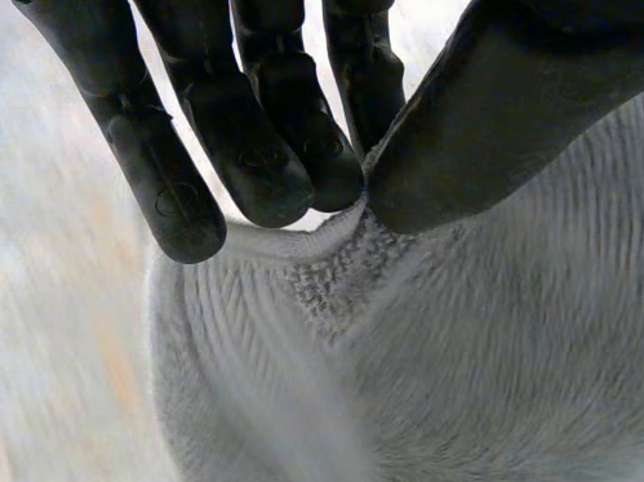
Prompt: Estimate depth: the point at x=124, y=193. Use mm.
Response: 614

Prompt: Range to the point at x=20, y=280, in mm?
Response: 554

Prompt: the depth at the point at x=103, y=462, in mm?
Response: 463

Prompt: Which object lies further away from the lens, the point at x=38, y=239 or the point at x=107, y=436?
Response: point at x=38, y=239

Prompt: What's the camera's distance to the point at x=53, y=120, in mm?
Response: 672

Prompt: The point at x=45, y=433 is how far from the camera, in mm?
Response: 475

